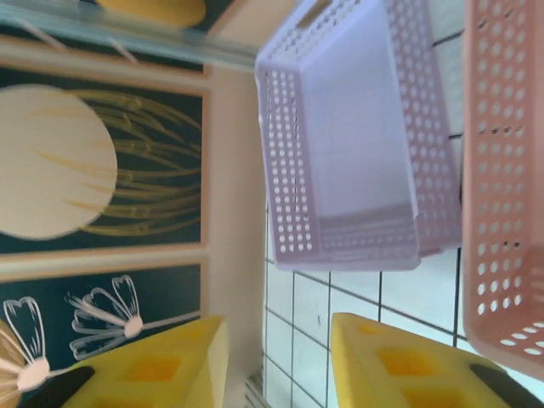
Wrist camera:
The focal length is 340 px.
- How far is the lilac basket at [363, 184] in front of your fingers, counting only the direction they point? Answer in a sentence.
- I'd say 34cm.
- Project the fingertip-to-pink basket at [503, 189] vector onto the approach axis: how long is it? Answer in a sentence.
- I'd say 17cm.
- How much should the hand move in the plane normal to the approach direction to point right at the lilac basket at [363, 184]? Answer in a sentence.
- Shift 12cm right and 10cm down.
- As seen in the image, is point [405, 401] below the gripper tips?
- Yes.
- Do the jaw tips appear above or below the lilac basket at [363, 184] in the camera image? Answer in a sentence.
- In the camera image, the jaw tips are below the lilac basket at [363, 184].
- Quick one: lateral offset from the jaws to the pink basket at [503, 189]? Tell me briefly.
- 18cm right or so.
